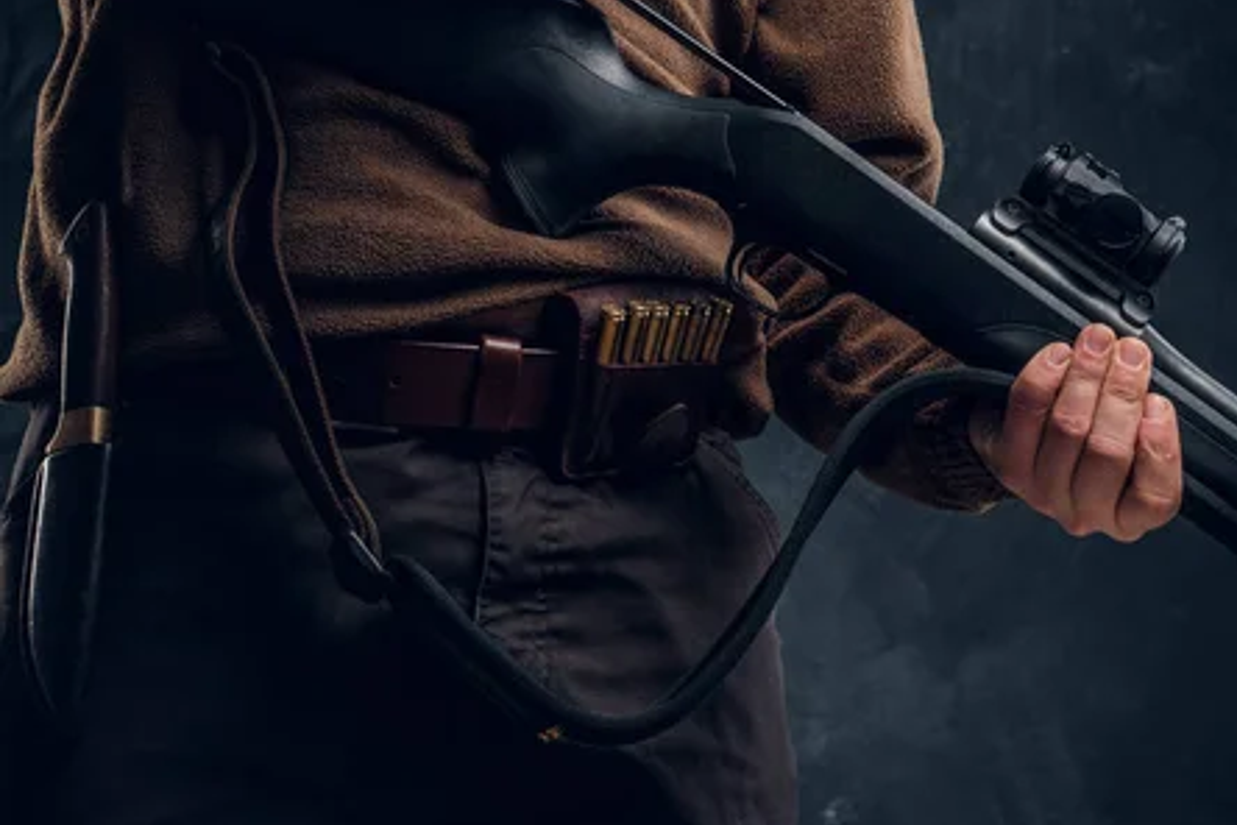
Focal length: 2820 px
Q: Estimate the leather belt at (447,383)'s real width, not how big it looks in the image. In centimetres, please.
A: For the leather belt at (447,383), the width is 4 cm.
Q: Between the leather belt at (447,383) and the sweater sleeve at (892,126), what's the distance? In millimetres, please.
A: From the leather belt at (447,383) to the sweater sleeve at (892,126) it is 320 mm.
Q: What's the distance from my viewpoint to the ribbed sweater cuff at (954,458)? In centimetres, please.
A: The range from the camera to the ribbed sweater cuff at (954,458) is 146 cm.
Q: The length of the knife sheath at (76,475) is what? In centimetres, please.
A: Measured end to end, the knife sheath at (76,475) is approximately 23 cm.
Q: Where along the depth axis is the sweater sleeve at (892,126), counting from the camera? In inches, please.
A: The range from the camera to the sweater sleeve at (892,126) is 59 in.
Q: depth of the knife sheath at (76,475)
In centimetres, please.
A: Seen from the camera, the knife sheath at (76,475) lies at a depth of 126 cm.
